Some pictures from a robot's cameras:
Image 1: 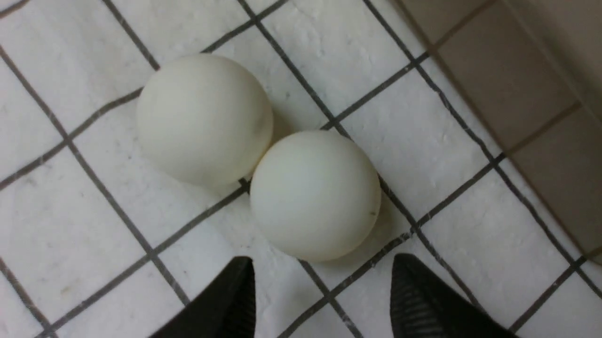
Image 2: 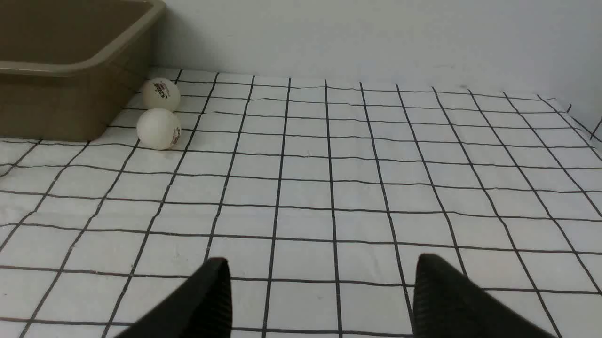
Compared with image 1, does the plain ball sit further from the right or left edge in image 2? Right
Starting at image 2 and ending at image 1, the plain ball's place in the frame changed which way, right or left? Right
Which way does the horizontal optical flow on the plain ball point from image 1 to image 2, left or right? Left
